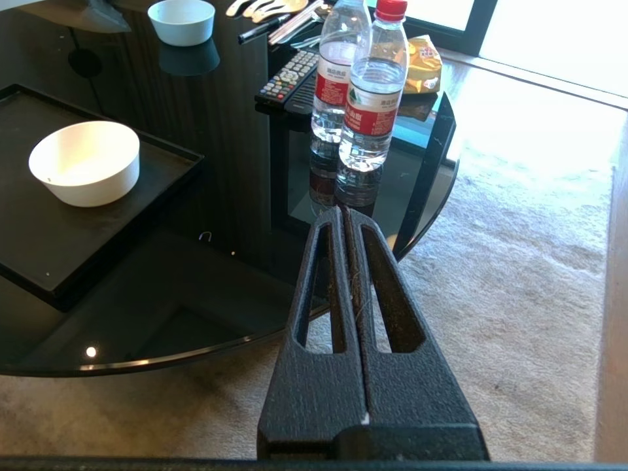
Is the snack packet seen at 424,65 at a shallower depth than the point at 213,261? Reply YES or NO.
NO
